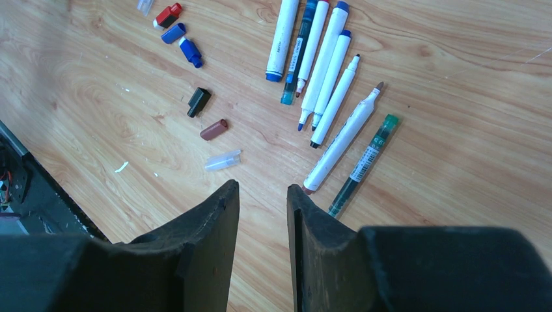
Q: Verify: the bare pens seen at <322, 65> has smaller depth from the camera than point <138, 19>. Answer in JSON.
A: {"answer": true}
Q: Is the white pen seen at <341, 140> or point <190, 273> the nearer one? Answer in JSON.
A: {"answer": "point <190, 273>"}
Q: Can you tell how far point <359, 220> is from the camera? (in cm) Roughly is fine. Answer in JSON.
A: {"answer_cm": 23}
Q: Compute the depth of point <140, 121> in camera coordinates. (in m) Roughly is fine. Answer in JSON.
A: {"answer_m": 0.37}
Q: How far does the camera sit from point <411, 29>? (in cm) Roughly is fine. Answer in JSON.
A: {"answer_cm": 21}
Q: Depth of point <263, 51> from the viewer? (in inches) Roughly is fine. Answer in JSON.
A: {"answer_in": 11}
